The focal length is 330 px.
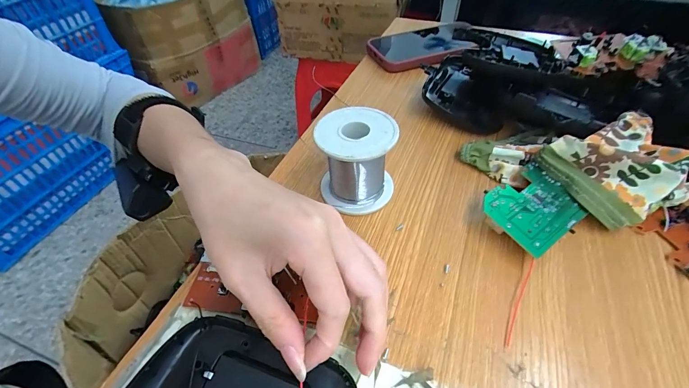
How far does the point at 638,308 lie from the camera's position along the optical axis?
213mm

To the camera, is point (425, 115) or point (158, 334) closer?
point (158, 334)

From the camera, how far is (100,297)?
1.748ft

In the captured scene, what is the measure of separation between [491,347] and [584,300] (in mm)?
75

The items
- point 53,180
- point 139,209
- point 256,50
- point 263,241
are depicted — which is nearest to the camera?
point 263,241

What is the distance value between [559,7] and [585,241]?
97.0 centimetres

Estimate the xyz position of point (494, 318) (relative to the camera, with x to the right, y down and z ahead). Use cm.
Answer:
(9.5, 7.9, 20.9)

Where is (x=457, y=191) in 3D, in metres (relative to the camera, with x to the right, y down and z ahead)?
(0.099, -0.002, 0.289)

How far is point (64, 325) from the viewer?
455mm

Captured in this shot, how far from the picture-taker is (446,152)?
32.2cm

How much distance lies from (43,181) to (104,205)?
0.712 feet

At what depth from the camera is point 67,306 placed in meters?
1.028

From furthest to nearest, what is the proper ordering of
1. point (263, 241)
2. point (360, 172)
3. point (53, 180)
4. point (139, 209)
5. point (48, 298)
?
point (53, 180) → point (48, 298) → point (139, 209) → point (360, 172) → point (263, 241)

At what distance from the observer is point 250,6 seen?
77.25 inches

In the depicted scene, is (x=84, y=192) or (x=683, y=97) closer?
(x=683, y=97)

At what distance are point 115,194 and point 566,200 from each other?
1616 millimetres

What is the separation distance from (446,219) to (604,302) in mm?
114

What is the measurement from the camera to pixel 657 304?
0.706 feet

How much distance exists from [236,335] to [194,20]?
5.490 ft

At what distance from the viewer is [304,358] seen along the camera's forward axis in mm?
166

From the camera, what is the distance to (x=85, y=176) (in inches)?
50.43

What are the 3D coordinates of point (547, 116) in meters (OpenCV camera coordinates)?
(0.186, -0.071, 0.301)

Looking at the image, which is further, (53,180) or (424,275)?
(53,180)
